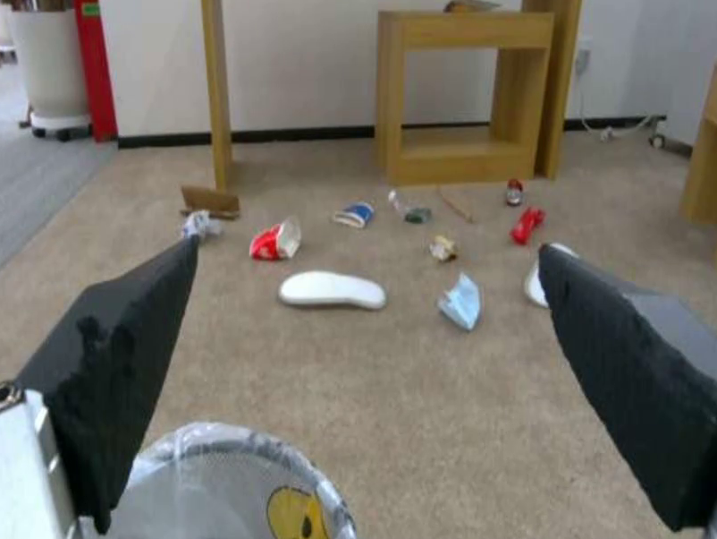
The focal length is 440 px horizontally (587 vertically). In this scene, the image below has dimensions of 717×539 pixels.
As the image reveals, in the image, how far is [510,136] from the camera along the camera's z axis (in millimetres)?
1908

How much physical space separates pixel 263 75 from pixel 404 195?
0.941 m

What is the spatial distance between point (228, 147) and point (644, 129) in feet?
7.488

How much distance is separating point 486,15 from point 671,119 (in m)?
1.200

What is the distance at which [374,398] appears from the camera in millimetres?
834

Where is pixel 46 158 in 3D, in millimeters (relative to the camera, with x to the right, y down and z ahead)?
(-1503, -403, 1980)

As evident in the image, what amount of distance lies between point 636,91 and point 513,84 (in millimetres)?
1049

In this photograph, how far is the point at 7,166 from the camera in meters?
1.853

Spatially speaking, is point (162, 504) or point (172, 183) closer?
point (162, 504)

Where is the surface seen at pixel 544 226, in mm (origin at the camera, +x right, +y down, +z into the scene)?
(610, -107, 1453)

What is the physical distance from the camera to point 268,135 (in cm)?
219.8

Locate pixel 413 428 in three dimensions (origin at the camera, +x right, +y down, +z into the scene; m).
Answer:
(0.097, 0.213, 0.783)

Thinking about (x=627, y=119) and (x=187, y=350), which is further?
(x=627, y=119)

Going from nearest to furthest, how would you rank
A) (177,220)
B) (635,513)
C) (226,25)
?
(635,513)
(177,220)
(226,25)

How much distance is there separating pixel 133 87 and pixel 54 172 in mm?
463

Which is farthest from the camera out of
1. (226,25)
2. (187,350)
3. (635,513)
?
(226,25)

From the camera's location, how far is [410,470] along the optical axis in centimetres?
71.2

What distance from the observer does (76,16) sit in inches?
78.33

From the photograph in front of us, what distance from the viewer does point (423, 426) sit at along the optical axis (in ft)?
2.583

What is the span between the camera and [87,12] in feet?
6.494

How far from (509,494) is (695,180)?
1299 mm

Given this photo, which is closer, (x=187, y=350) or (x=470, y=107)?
(x=187, y=350)

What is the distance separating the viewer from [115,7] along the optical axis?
6.204ft
